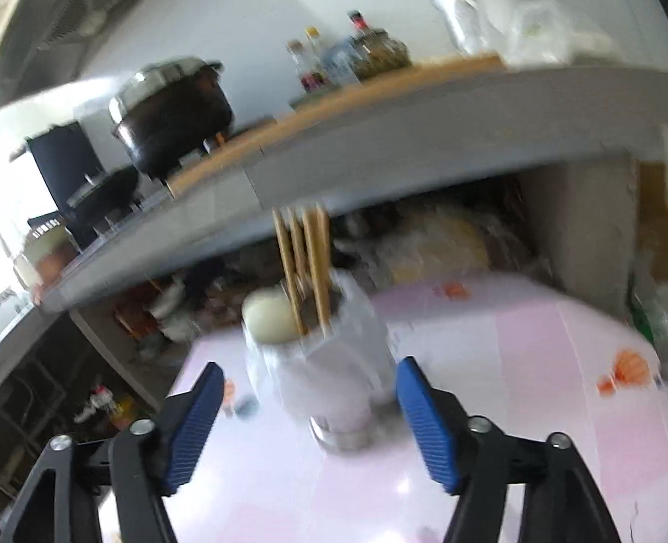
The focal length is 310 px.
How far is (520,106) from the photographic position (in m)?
0.224

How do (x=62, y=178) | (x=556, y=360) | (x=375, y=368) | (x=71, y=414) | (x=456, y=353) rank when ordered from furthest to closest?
1. (x=71, y=414)
2. (x=62, y=178)
3. (x=456, y=353)
4. (x=556, y=360)
5. (x=375, y=368)

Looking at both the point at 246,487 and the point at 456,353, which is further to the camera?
the point at 456,353

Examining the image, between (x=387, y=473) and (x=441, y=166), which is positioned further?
(x=441, y=166)

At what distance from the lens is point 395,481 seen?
0.248 m

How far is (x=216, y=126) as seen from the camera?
1.897ft

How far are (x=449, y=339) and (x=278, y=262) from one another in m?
0.573

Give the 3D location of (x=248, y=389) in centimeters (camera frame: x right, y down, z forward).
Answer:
(-13.3, 18.4, 44.2)

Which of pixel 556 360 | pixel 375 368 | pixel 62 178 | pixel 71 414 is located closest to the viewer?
pixel 375 368

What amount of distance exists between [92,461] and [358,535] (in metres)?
0.266

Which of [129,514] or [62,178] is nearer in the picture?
[129,514]

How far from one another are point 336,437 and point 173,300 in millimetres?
736

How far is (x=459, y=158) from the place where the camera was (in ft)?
1.000

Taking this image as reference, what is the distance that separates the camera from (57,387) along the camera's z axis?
0.926 m

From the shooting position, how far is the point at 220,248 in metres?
0.470

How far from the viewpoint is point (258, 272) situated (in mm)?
845

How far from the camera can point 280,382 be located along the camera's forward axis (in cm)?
22.9

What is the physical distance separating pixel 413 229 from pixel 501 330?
0.225m

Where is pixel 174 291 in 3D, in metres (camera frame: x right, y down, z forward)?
(-0.507, 0.060, 0.882)

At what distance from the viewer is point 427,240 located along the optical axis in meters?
0.490

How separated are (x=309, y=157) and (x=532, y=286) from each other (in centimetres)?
35.9

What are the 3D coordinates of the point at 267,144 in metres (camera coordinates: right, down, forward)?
(-0.071, -0.141, 0.311)

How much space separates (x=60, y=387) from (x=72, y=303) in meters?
0.746
